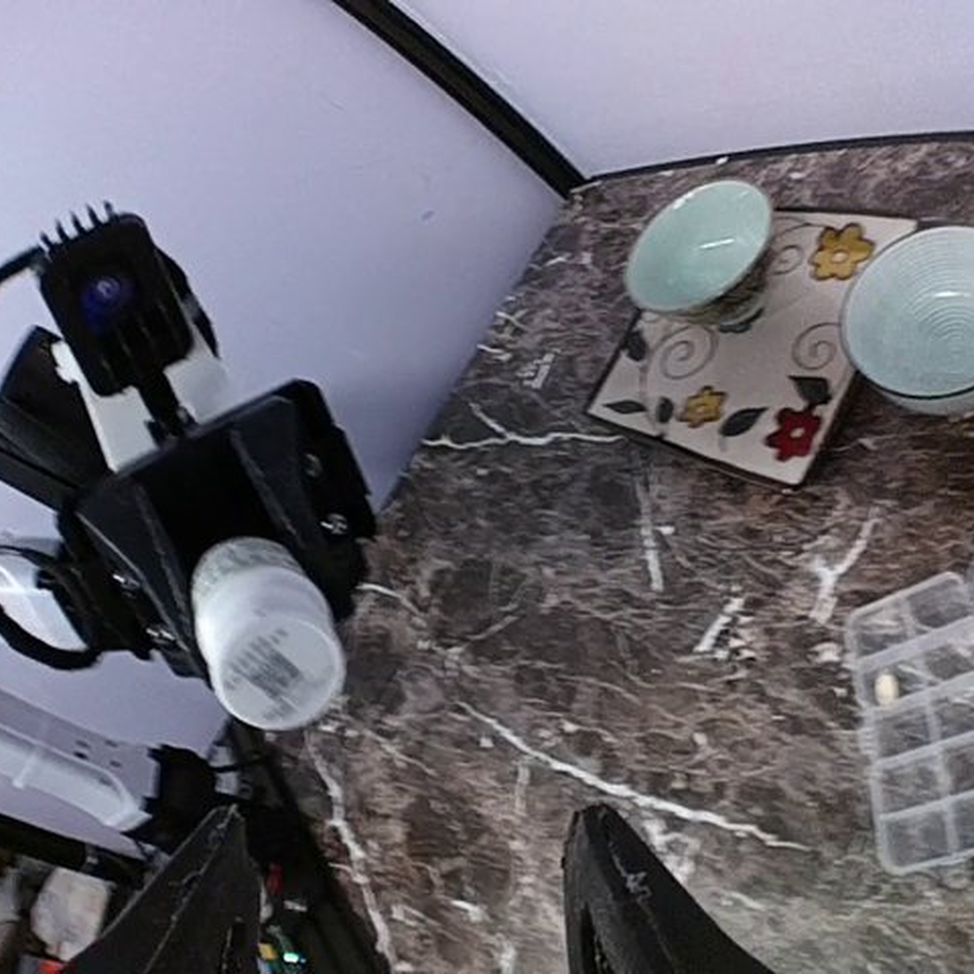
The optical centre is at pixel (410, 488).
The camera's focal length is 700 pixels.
Where would the white bottle be in the camera's coordinate system (x right, y up, z backward)? Give x, y, z in cm.
=> (-2.6, -2.5, -12.3)
